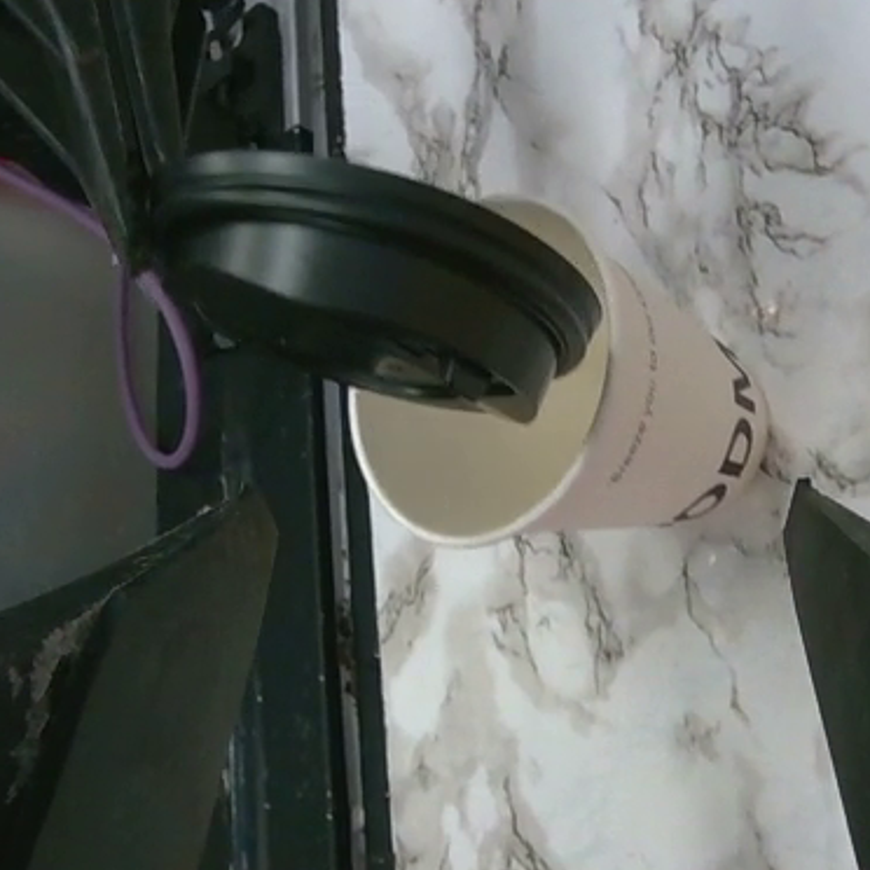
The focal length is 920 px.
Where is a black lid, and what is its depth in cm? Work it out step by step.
Pixel: (403, 291)
Opposite edges: (157, 221), (588, 339)
Span in the image = sqrt((588 - 157)^2 + (339 - 221)^2) = 447 px
Actual span ≈ 7.9 cm
Depth = focal length * actual span / span in the image = 920 * 7.9 / 447 = 16.3 cm
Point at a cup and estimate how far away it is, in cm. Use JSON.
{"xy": [646, 436], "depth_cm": 22.3}
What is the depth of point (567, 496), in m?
0.21
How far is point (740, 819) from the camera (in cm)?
27.9
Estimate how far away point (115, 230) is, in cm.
16.6
